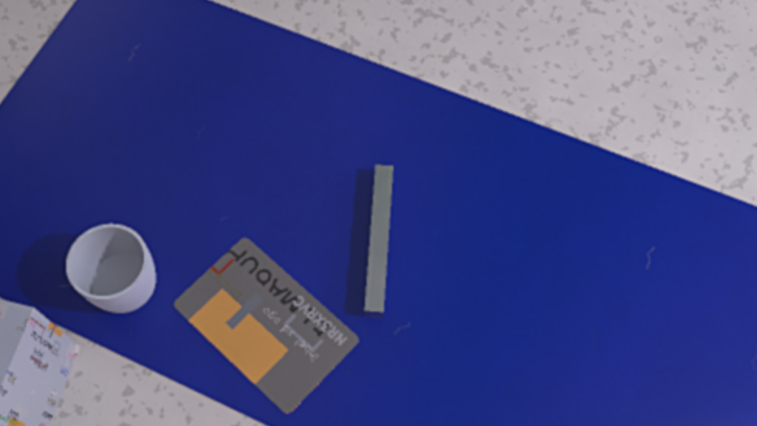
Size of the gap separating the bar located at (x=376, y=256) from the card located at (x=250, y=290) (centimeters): 1.0
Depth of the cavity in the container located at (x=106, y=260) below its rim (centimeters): 2.8
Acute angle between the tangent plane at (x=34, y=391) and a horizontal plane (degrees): 90
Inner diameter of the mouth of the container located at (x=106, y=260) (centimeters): 3.7
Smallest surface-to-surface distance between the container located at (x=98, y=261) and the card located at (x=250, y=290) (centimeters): 1.3
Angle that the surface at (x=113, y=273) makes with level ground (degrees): 0
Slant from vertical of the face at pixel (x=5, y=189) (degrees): 90
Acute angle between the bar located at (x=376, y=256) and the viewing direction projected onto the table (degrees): 0
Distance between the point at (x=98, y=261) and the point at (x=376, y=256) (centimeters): 14.9
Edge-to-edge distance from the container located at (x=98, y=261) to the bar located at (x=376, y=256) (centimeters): 11.0
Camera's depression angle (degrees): 64
